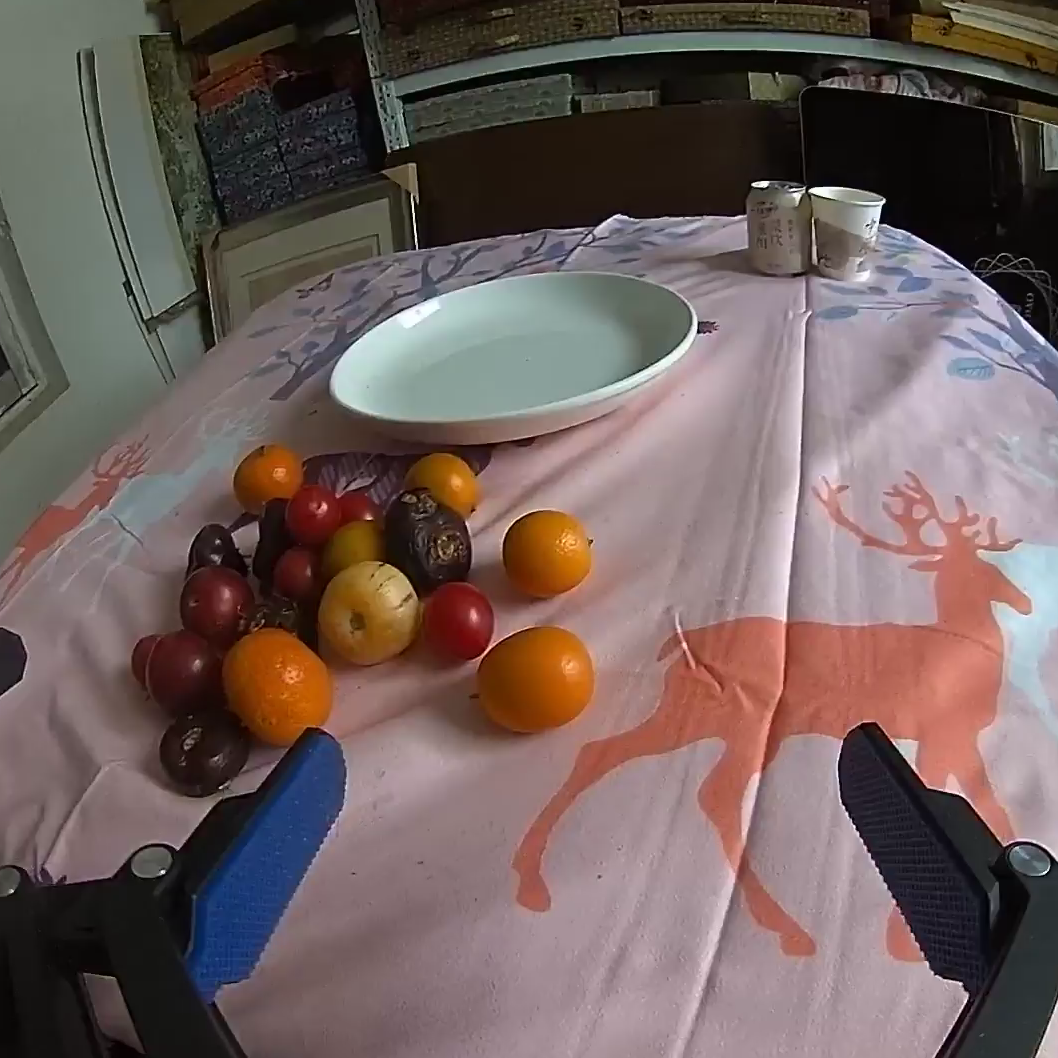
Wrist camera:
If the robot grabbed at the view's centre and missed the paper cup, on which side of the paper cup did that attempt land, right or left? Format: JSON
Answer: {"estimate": "left"}
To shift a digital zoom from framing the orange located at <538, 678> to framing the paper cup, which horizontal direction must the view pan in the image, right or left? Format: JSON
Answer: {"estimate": "right"}
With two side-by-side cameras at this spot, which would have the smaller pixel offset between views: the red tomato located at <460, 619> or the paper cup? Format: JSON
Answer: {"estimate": "the paper cup"}
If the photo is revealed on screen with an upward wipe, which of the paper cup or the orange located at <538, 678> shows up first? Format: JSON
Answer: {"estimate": "the orange"}
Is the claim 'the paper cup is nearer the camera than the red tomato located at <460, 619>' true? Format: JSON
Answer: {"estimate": "no"}
